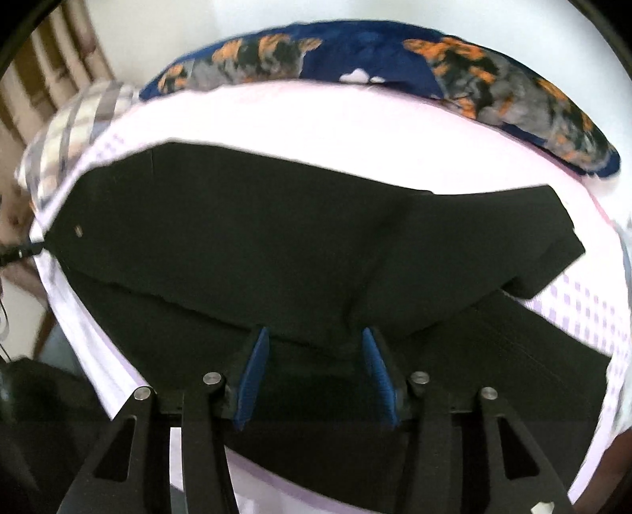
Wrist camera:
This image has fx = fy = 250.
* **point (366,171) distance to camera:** 24 cm
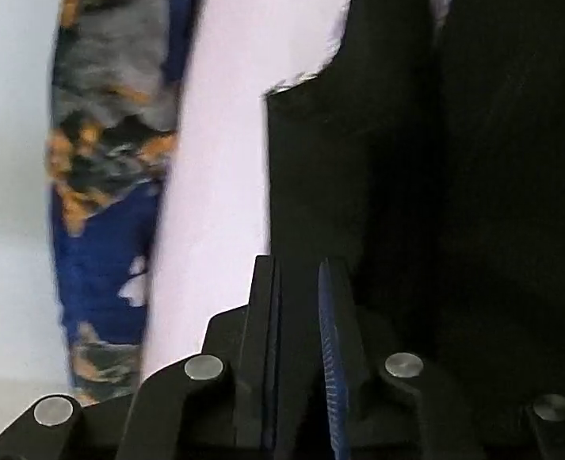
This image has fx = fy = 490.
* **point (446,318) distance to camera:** 13 cm
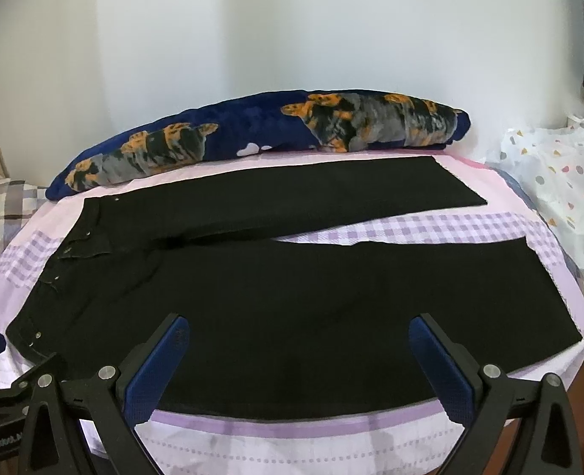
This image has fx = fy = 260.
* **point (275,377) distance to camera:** 19 cm
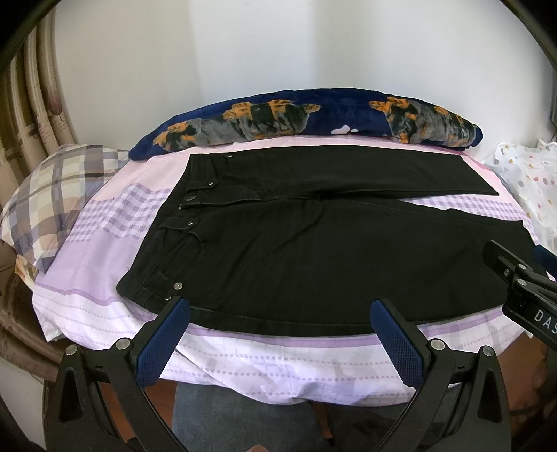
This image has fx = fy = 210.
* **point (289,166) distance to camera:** 38 cm
